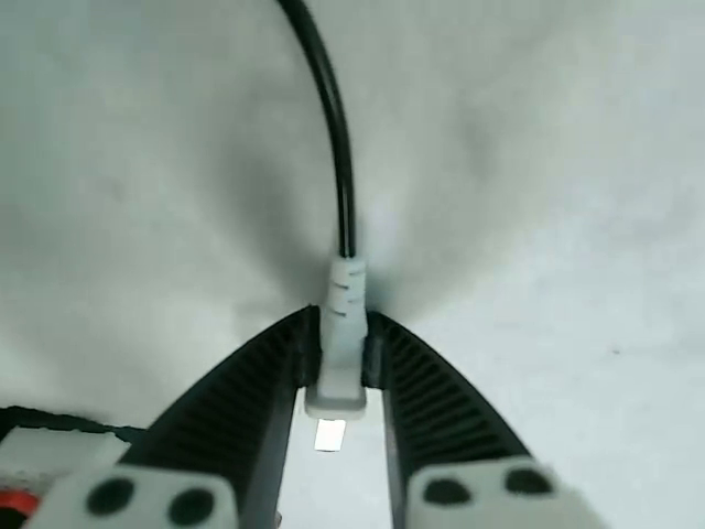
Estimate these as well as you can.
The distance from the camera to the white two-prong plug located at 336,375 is 118mm.
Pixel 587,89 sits 77mm from the camera.
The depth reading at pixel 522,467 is 78mm.
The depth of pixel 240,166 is 98mm.
